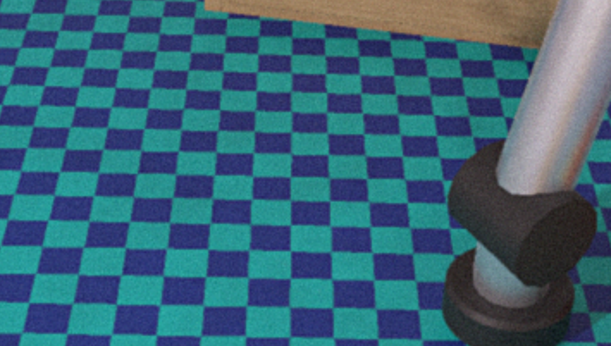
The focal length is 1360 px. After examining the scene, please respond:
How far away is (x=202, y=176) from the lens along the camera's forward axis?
3.791ft

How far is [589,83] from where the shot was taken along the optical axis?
88.7 centimetres

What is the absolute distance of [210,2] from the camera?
137.1cm

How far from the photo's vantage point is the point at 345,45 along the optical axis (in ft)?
4.368

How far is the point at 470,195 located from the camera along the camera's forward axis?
957 mm

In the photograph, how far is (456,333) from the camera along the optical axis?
1.001 meters
